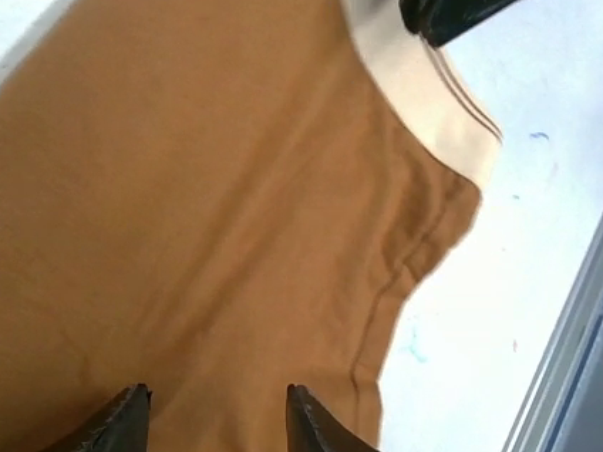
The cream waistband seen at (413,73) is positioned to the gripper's right.
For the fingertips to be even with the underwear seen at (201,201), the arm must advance 55 millimeters.
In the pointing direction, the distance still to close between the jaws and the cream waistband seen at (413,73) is 145 millimeters.
